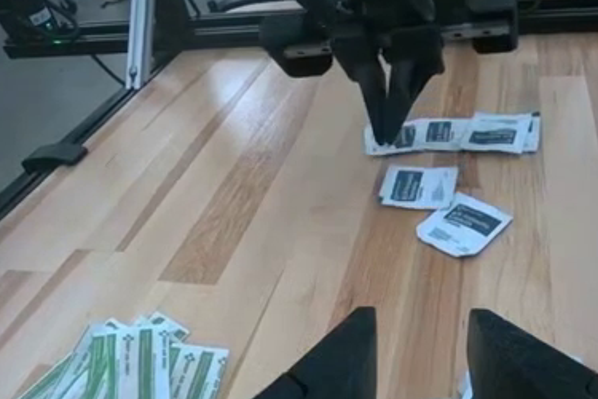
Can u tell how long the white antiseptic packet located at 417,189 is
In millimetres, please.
58
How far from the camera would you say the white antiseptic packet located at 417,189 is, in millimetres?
400
